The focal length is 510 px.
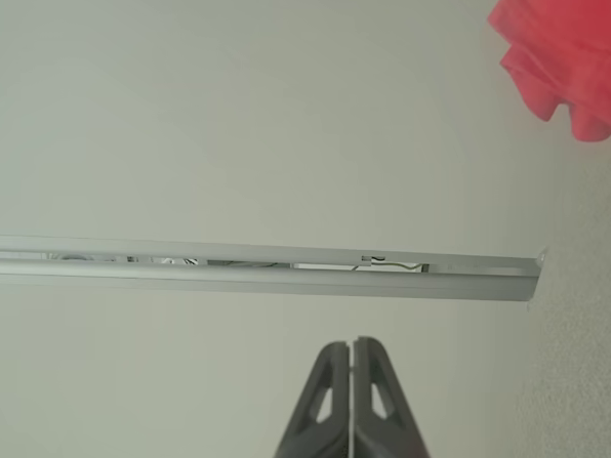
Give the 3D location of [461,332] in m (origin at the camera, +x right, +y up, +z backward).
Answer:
(0.239, -0.157, -0.743)

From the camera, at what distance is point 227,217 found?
72.8 centimetres

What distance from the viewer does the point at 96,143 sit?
706 mm

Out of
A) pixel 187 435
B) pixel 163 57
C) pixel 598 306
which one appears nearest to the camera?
pixel 598 306

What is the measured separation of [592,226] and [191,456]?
82.2 cm

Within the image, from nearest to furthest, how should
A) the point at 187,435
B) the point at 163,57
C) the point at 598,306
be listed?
the point at 598,306
the point at 163,57
the point at 187,435

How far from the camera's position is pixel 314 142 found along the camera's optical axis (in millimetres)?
672

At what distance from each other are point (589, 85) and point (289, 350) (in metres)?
0.668

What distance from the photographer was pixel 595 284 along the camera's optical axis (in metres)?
0.289

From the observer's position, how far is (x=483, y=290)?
2.345 feet

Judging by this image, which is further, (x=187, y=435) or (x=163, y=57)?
(x=187, y=435)

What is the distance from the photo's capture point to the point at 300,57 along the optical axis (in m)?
0.635

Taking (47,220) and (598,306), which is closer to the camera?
(598,306)

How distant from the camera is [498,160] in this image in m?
0.648

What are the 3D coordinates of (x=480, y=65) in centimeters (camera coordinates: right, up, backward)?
(20.4, 18.9, -60.9)

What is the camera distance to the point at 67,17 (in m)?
0.652

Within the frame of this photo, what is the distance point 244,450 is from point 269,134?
21.98 inches

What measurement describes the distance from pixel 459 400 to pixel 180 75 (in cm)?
62.9

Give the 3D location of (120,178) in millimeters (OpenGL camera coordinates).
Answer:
(-247, 64, -722)

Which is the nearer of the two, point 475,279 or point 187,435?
point 475,279

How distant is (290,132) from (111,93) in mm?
225

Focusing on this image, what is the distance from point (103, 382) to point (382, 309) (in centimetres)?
48.5

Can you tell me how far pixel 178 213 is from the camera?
2.408 feet
